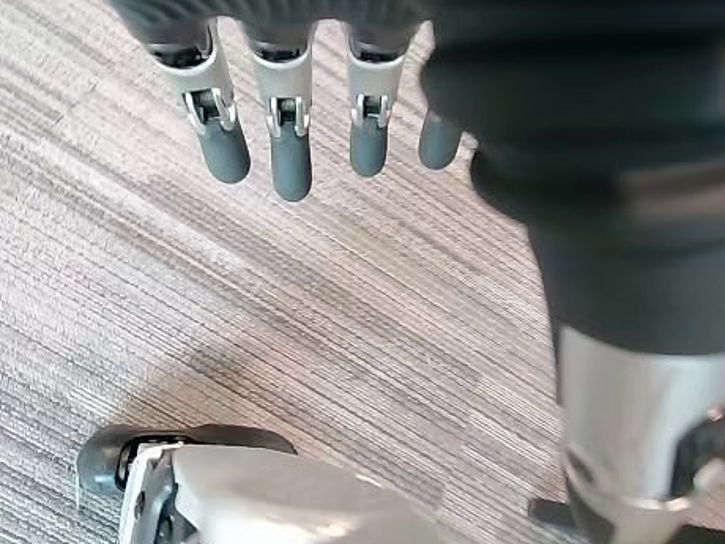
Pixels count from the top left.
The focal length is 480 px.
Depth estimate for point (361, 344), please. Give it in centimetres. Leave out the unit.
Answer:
52.8
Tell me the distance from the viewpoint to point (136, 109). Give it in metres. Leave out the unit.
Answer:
0.505
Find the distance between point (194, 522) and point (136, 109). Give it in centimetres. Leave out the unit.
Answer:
45.5
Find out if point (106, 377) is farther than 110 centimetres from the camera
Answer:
no
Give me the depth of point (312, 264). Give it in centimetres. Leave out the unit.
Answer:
53.1
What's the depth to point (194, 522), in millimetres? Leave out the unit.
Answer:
201
